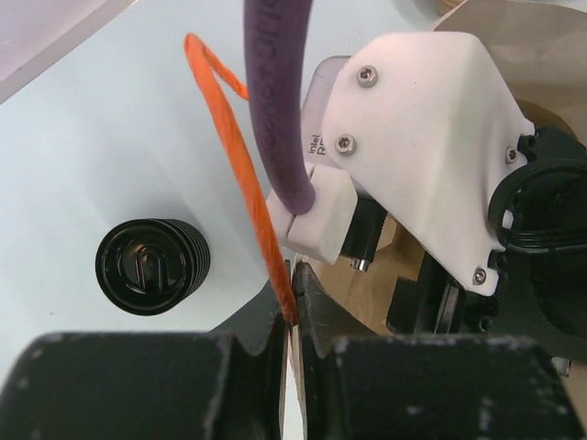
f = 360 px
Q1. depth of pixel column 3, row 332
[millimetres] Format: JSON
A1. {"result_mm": 424}

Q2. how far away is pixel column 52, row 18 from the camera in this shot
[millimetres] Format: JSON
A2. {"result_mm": 401}

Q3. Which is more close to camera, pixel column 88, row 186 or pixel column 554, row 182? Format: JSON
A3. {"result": "pixel column 554, row 182"}

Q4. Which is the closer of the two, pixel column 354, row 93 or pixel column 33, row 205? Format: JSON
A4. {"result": "pixel column 354, row 93"}

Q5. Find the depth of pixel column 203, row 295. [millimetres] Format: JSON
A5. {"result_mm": 413}

